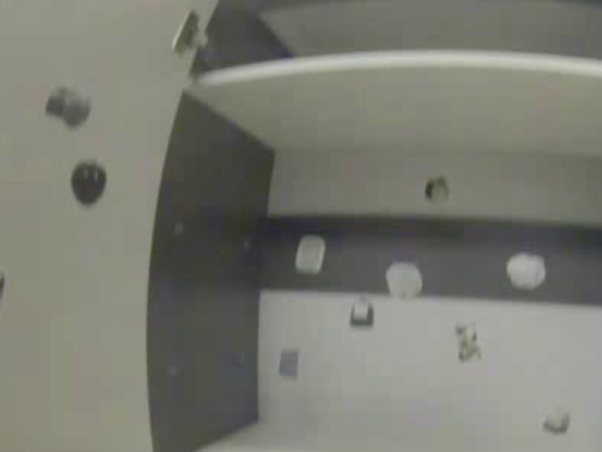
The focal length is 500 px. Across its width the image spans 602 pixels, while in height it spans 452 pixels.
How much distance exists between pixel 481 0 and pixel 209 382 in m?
0.60

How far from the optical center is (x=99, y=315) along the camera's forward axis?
369mm

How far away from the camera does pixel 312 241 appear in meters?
0.69

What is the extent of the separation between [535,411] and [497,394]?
5.7 centimetres

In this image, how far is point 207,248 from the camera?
1.852ft

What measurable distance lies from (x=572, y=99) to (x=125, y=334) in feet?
1.55

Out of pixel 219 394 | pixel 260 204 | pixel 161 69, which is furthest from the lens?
pixel 260 204

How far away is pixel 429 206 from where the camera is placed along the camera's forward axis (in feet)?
2.12

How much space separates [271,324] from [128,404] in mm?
319

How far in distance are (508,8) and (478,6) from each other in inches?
1.42

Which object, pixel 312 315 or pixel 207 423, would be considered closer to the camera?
pixel 207 423

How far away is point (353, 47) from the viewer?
27.44 inches

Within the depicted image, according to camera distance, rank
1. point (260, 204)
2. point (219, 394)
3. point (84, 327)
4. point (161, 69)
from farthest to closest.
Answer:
point (260, 204)
point (219, 394)
point (161, 69)
point (84, 327)

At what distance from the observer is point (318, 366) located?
645 mm

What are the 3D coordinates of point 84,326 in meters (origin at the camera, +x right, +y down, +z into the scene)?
(-0.173, 0.072, 0.351)

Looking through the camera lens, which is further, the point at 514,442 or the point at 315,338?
the point at 315,338

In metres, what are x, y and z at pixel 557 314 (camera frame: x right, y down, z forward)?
(0.322, 0.119, 0.548)

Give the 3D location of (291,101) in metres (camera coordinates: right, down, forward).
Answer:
(-0.019, -0.156, 0.533)

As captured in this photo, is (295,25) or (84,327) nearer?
(84,327)

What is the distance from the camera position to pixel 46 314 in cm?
31.4

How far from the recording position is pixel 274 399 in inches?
25.89

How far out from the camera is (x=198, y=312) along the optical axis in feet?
1.77

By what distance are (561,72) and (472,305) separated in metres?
0.36
